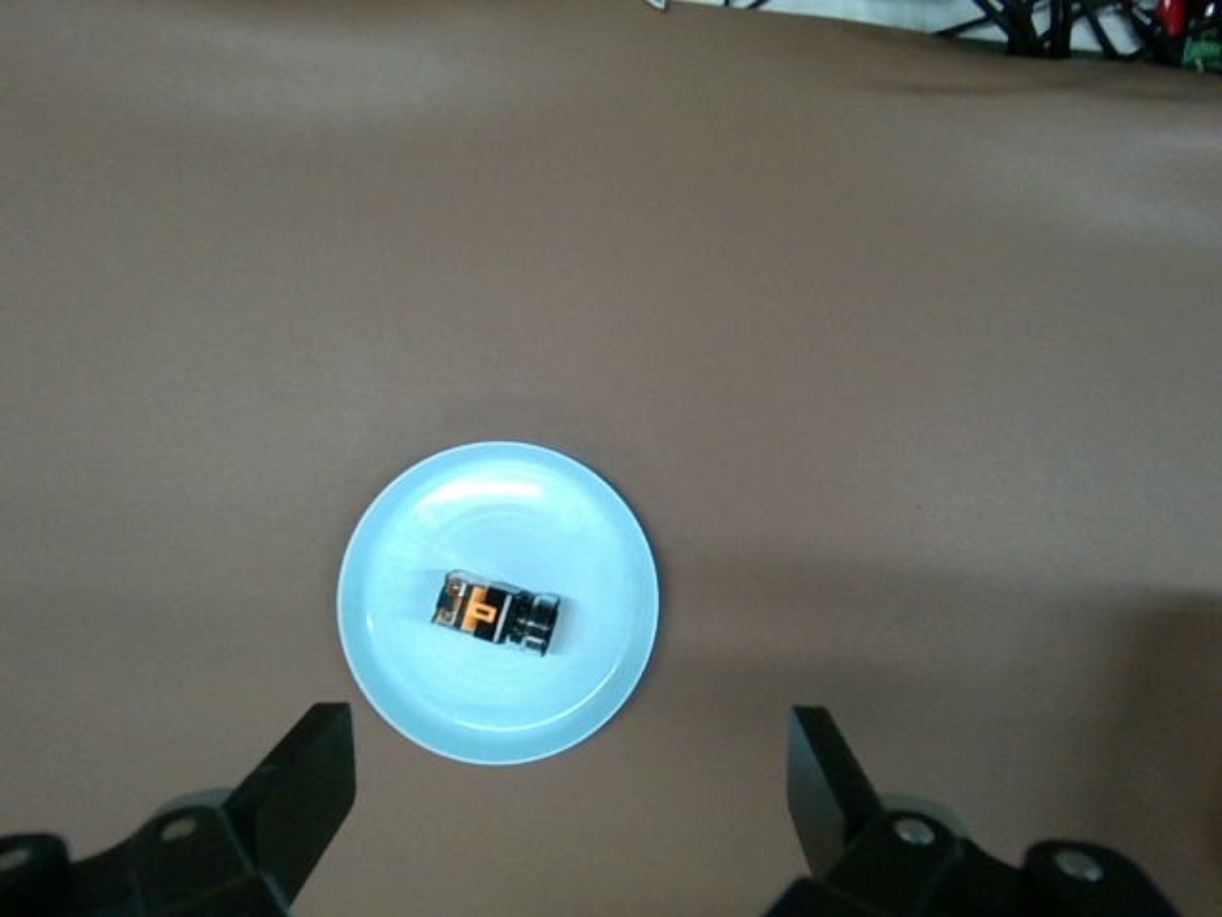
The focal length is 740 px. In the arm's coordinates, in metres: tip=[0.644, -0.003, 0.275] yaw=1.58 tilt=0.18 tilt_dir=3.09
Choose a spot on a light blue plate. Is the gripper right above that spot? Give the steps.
Light blue plate: at (516, 514)
Where the gripper would land: (597, 615)
Error right in the image ≈ -0.046 m
Error up in the image ≈ 0.059 m
Image right, in the arm's axes = (cos(yaw), sin(yaw)) = (cos(1.58), sin(1.58)) = (-0.009, 1.000)
Image up, in the arm's axes = (-sin(yaw), cos(yaw)) = (-1.000, -0.009)
Move = error right · image right + error up · image up = -0.046 · (-0.009, 1.000) + 0.059 · (-1.000, -0.009) = (-0.059, -0.047) m
Goal = tip + move = (0.644, -0.003) + (-0.059, -0.047) = (0.585, -0.050) m
Length of the move = √((-0.059)² + (-0.047)²) = 0.075 m
Lined up (within 0.02 m)? 0.075 ≥ 0.02, so no
